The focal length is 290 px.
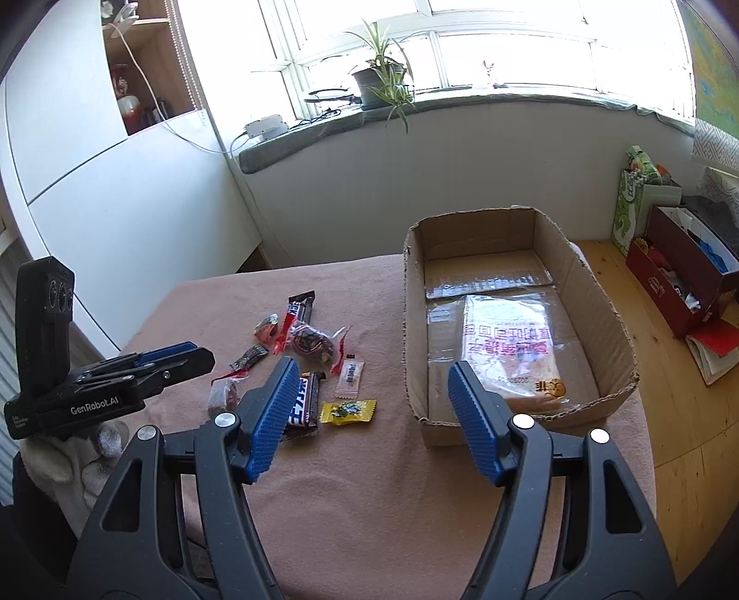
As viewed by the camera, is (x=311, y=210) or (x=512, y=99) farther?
(x=311, y=210)

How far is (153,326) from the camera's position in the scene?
457 mm

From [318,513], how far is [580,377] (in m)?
0.24

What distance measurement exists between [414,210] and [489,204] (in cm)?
21.3

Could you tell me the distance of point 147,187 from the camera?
490 mm

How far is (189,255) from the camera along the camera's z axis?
25.31 inches

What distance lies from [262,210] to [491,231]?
750mm

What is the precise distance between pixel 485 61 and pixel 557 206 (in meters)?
0.85

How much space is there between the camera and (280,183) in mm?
783

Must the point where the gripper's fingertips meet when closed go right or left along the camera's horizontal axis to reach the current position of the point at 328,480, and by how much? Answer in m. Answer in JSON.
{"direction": "left", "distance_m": 0.035}

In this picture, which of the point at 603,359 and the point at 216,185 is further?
the point at 216,185

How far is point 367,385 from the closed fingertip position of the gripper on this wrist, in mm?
141

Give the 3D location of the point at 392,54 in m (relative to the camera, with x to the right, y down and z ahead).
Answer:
(0.054, -0.597, 0.530)

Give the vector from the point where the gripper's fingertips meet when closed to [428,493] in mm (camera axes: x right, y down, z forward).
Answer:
(40, 111, 37)

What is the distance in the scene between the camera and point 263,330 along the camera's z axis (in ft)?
1.12

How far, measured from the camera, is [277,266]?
1.00 m

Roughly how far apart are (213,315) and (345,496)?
36.8 cm

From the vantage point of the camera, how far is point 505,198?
2.258ft

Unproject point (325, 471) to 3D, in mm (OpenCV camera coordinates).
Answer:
(-38, 147, 197)

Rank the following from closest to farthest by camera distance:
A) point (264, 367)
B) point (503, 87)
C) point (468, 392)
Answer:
point (468, 392) < point (264, 367) < point (503, 87)

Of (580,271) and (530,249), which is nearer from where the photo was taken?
(580,271)

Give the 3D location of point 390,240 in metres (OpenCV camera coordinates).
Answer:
(0.059, -0.152, 0.842)

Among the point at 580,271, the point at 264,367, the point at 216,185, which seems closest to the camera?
the point at 580,271

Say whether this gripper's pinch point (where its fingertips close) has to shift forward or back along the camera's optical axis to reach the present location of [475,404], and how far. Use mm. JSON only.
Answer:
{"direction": "back", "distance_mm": 47}

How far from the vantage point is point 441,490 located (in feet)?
0.54

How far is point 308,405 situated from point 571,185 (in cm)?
82.1

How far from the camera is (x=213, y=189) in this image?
2.351 feet
